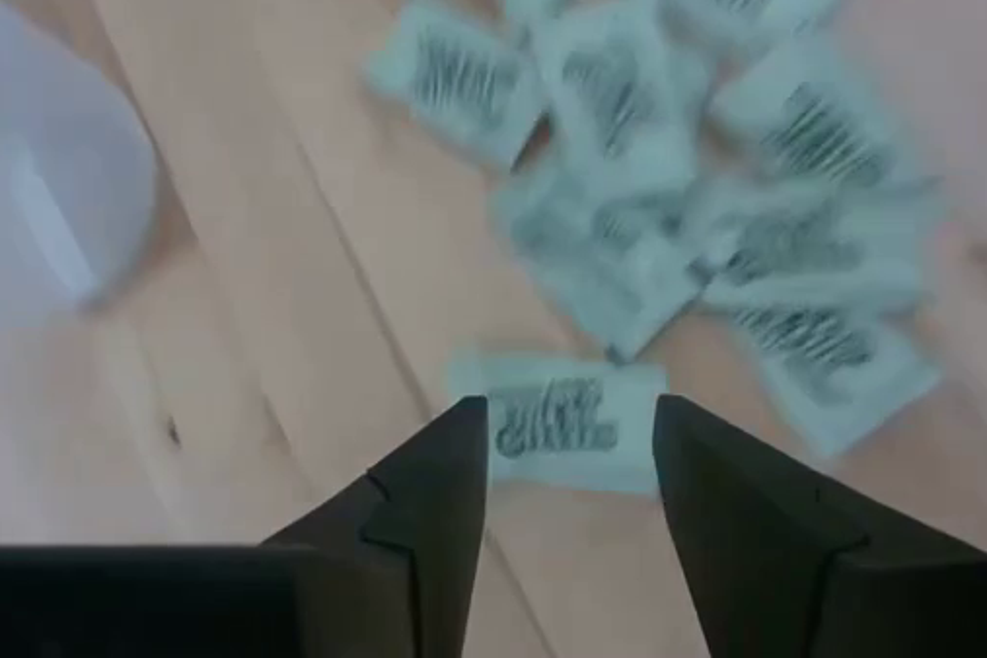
The green-and-white Stevia packet at [845, 368] less wide than 2 centimetres?
[a] Yes
[b] No
Answer: b
Width of the green packet at [446, 71] please.
[a] 7.0 centimetres
[b] 14.7 centimetres
[c] 3.3 centimetres
Answer: c
